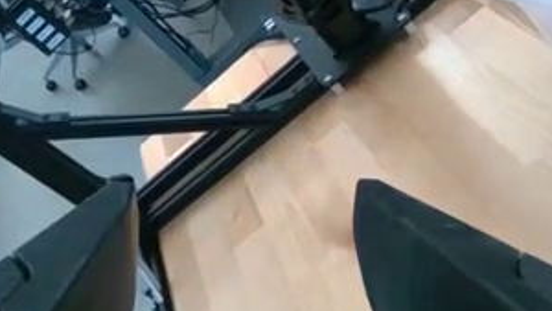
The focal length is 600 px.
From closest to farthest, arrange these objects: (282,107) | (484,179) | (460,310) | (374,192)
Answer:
(460,310) → (374,192) → (484,179) → (282,107)

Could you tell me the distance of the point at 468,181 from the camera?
54.8cm

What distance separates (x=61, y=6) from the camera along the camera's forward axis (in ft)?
6.162

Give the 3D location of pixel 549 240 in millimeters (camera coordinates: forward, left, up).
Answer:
(483, -201, -62)

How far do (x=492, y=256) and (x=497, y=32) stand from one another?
588mm

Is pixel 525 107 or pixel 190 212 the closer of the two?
pixel 525 107

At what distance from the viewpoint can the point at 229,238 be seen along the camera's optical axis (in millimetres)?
687

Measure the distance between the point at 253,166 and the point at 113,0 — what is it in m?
1.323

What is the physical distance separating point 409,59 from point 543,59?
141mm

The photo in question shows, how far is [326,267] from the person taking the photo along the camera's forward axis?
58.7cm

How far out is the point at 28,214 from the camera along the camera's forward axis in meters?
2.780

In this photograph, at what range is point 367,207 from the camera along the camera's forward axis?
0.343 ft

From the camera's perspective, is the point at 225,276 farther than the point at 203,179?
No

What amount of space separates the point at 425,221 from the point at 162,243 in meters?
0.688

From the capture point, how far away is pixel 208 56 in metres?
2.240

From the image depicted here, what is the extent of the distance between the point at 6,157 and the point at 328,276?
36.6 centimetres

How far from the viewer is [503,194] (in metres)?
0.524

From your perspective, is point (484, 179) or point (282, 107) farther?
point (282, 107)

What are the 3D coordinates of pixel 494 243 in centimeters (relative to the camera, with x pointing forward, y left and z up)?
(8.5, -2.8, -1.1)

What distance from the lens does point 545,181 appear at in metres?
0.508

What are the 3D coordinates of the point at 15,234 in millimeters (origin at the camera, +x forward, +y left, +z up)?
(2740, 1235, -378)

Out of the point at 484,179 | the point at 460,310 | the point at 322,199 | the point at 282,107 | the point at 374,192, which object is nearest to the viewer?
the point at 460,310

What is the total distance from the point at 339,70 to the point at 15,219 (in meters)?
2.555
